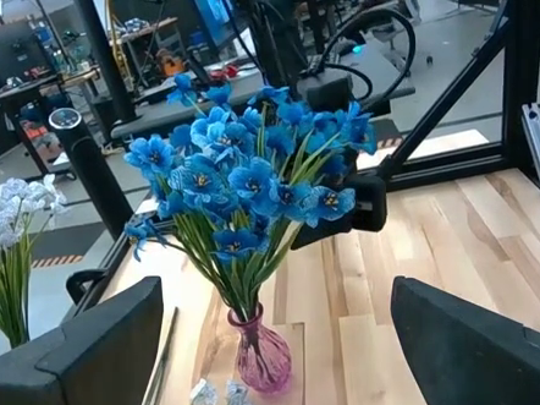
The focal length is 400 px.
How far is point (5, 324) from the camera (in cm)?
39.0
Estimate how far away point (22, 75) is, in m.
3.571
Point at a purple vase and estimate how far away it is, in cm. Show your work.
Location: (262, 352)
Edge pixels: (237, 355), (286, 345)
Size in pixels = √((286 - 237)² + (355 - 345)²) = 50 px
Actual size ≈ 5.4 cm
Distance = focal length × actual size / size in pixels = 400 × 5.4 / 50 = 43.2 cm
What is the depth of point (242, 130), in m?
0.270
